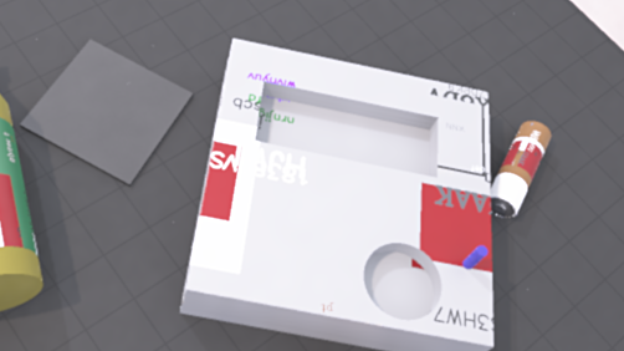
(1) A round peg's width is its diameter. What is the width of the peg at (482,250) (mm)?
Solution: around 6 millimeters
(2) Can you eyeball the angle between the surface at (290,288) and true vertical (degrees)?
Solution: around 90°
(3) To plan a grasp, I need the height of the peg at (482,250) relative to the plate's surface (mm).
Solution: around 21 millimeters
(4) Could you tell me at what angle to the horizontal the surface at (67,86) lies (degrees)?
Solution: around 0°
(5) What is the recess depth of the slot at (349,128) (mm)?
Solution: around 16 millimeters
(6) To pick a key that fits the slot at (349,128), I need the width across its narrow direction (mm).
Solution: around 44 millimeters
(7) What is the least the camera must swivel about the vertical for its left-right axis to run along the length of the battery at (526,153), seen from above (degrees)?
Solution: around 61°
